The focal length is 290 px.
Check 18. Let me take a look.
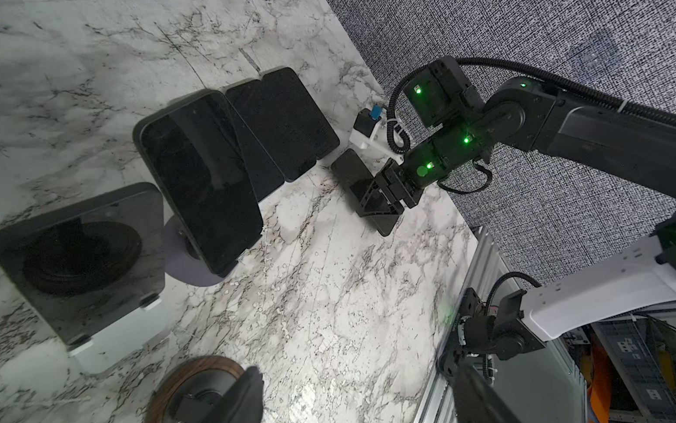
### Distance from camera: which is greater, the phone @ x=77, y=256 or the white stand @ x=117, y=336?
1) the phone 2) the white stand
2) the white stand

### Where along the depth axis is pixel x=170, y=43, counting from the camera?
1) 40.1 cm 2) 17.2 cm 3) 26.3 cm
1) 40.1 cm

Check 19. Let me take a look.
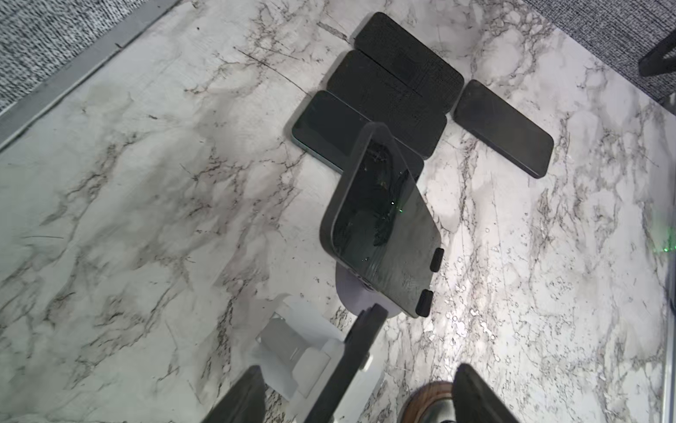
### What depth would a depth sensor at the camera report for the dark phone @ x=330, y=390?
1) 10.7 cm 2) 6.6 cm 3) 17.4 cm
1) 10.7 cm

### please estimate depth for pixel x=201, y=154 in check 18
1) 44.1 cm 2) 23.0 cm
2) 23.0 cm

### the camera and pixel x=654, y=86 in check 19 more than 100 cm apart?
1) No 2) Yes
1) No

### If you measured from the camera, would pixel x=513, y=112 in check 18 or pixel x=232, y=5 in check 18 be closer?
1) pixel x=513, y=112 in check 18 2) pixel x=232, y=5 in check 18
1) pixel x=513, y=112 in check 18

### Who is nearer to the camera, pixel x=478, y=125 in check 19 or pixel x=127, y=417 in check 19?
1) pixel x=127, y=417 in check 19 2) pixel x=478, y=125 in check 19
1) pixel x=127, y=417 in check 19

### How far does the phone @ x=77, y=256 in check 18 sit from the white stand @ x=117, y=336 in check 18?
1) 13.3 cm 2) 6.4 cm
1) 13.3 cm

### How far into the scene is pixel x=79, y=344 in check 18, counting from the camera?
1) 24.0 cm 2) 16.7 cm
1) 24.0 cm

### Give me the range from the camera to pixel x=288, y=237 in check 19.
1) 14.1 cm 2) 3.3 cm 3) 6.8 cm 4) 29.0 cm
4) 29.0 cm

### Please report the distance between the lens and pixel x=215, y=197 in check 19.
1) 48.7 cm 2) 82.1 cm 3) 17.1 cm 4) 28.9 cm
4) 28.9 cm

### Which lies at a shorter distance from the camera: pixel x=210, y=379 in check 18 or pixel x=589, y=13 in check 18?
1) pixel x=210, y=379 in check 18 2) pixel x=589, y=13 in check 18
1) pixel x=210, y=379 in check 18

